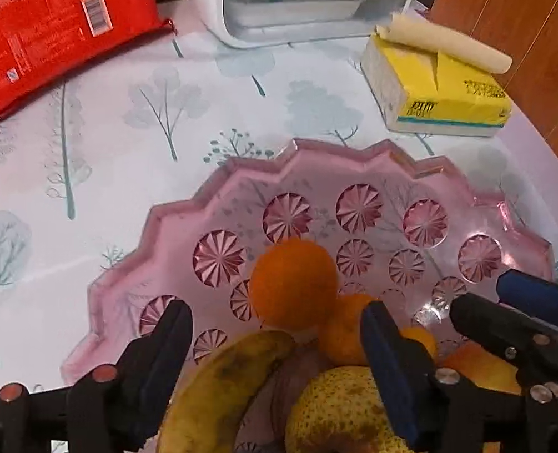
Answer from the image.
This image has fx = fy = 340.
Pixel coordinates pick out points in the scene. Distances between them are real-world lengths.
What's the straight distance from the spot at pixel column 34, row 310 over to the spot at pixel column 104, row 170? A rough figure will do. Just about 5 in.
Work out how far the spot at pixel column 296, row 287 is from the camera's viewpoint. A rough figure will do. 6 in.
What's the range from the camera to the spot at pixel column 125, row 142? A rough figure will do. Looks like 10 in.
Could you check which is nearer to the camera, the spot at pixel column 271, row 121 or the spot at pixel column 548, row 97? That would be the spot at pixel column 271, row 121.
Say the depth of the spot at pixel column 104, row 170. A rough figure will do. 9 in, roughly.
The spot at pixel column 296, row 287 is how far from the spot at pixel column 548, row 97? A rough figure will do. Close to 70 in.
